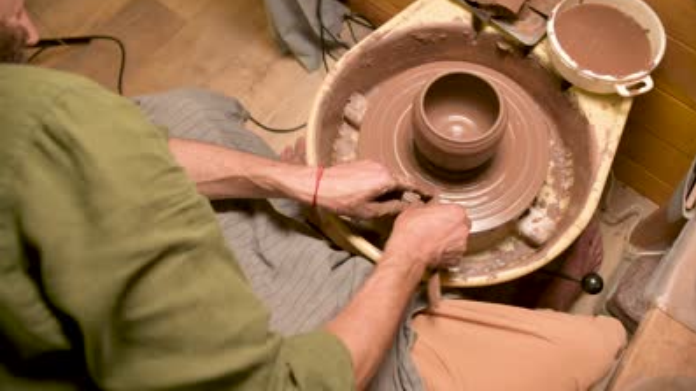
### Guess how far the pottery wheel is from the lens. I need it in cm. No need to be exact. Leave out the unit.
130

### Am I right that the pottery wheel is wider than 15 centimeters? True or false?
True

